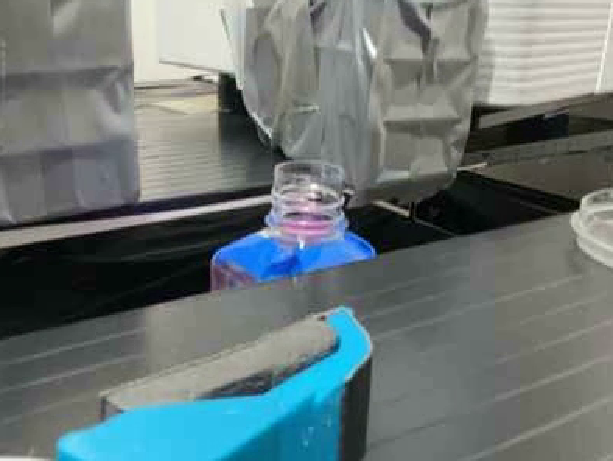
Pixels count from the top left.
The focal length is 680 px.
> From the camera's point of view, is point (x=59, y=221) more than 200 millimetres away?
Yep.
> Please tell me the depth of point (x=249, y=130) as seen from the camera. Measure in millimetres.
597 millimetres.
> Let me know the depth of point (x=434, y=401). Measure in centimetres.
20.5 centimetres.
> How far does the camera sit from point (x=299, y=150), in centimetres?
46.3 centimetres.
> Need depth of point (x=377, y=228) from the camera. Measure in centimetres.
85.8 centimetres.
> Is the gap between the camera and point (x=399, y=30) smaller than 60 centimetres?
Yep.
